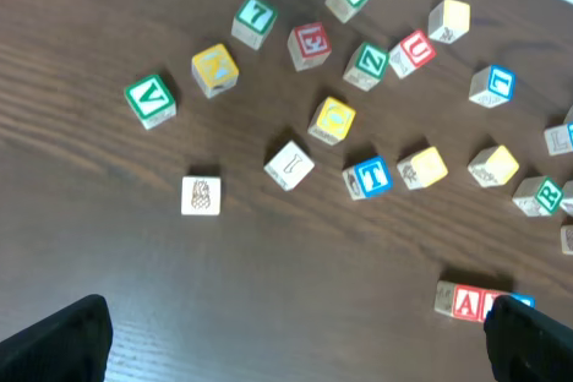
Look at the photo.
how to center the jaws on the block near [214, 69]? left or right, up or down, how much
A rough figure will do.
left: 68 mm, then up: 7 mm
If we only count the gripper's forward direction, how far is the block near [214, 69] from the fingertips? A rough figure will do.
273 mm
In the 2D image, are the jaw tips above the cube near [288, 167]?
no
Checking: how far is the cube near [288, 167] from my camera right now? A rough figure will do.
343 mm
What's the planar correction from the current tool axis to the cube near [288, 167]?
left: 6 mm, then down: 70 mm
